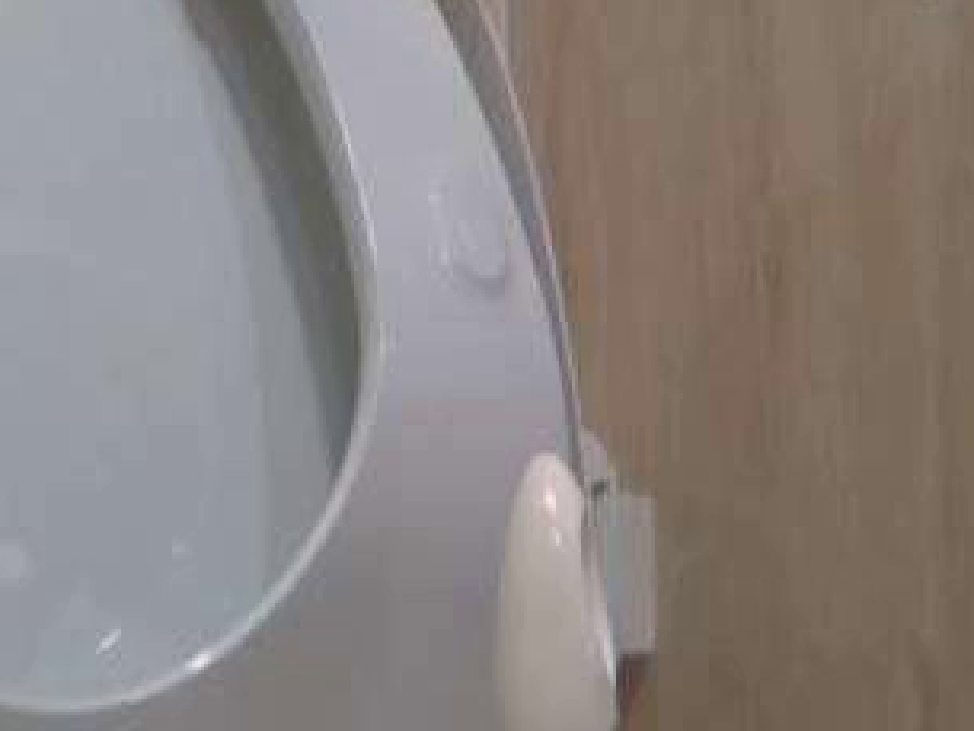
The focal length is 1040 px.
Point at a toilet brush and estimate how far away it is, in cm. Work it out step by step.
Position in the image: (544, 668)
Edge pixels: (500, 694), (618, 690)
Span in pixels = √((618 - 500)² + (694 - 690)²) = 118 px
True span ≈ 2.1 cm
Distance = focal length · true span / span in pixels = 1040 · 2.1 / 118 = 18.5 cm
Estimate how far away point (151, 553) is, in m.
0.36
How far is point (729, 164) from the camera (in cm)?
76.6
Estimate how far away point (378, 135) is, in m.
0.40
